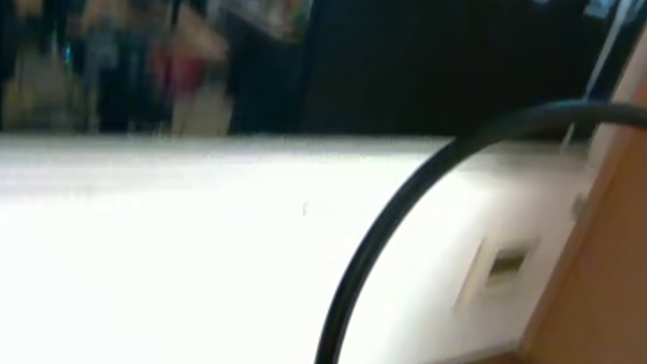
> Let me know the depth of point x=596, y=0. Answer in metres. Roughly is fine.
The depth is 0.81 m.
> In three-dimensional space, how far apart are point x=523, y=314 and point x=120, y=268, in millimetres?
Roughly 772 mm.
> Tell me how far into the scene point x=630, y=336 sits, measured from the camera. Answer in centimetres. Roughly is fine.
It's about 93 cm away.
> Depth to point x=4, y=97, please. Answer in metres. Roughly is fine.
That's 0.50 m.
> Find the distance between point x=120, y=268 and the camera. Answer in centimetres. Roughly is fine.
Point x=120, y=268 sits about 58 cm away.
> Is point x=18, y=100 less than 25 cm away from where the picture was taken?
No
